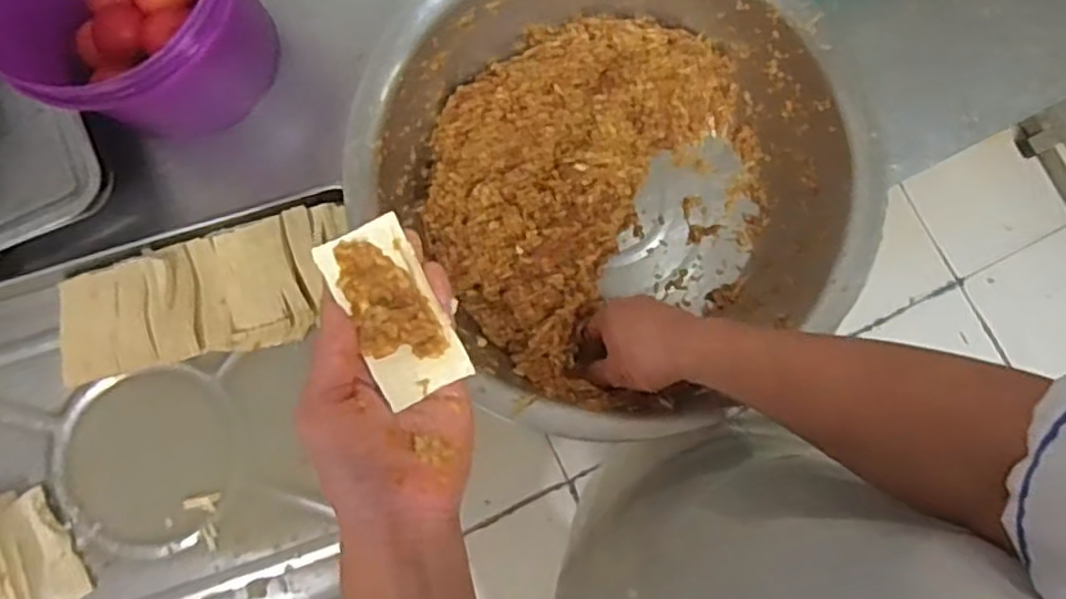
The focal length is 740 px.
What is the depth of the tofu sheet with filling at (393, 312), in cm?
45.3
